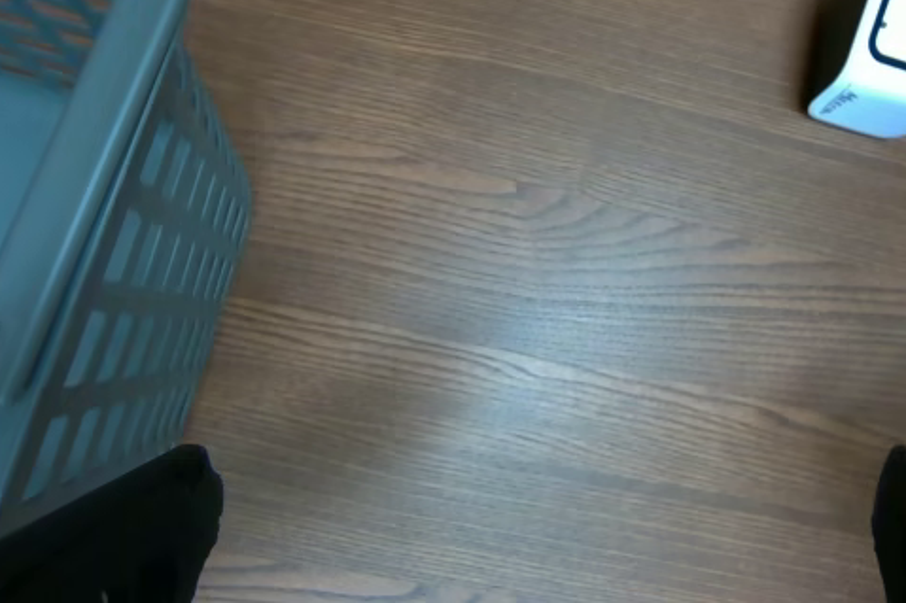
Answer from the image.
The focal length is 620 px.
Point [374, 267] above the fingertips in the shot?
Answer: yes
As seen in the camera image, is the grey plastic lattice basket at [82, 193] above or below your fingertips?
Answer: above
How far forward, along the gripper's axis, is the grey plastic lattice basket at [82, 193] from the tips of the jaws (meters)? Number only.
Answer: 0.081
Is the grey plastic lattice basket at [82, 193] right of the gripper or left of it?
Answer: left
